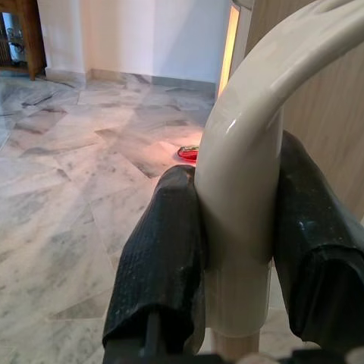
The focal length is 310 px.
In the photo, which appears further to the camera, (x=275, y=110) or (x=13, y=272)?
(x=13, y=272)

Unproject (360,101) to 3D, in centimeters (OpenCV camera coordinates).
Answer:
(44.1, -19.8, 73.4)

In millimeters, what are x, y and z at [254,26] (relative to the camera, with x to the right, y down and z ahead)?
(161, -347, 672)

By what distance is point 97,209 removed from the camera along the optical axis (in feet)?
4.14

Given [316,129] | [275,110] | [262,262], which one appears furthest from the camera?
[316,129]

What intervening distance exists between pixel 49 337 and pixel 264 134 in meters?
0.94

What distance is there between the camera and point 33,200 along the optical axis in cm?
128.5

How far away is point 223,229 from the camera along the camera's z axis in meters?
0.07

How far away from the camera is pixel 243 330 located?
9.8 centimetres

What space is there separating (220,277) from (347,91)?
0.79m

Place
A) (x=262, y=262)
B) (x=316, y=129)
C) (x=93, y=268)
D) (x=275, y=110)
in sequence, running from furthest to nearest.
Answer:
(x=93, y=268)
(x=316, y=129)
(x=262, y=262)
(x=275, y=110)

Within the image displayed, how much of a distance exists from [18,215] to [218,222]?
1296 mm

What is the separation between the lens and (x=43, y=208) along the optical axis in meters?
1.24

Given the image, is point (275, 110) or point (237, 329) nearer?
point (275, 110)

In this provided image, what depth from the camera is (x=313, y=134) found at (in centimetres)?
78.6

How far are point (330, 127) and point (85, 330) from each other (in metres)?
0.84

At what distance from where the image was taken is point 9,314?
2.837 ft

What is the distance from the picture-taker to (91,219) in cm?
121.2

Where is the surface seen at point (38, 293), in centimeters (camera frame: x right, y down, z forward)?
(-41.5, 32.2, 92.2)

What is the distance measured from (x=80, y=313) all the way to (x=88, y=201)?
523 mm

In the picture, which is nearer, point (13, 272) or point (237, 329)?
point (237, 329)

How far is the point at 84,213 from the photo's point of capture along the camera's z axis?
1238 mm

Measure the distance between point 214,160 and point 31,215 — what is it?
1279 millimetres
